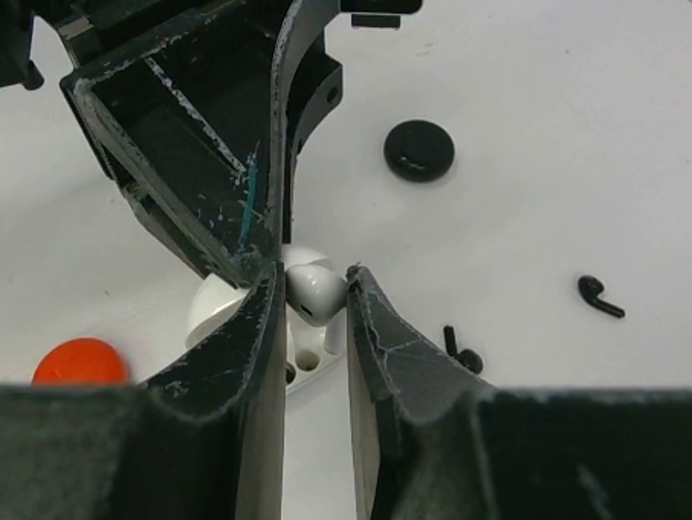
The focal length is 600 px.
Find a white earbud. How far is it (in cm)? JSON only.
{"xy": [315, 288], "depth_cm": 14.1}
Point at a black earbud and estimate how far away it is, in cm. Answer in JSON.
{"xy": [590, 288], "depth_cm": 36.2}
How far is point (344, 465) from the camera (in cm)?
30.9
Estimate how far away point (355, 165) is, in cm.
41.9
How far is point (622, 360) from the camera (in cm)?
34.3
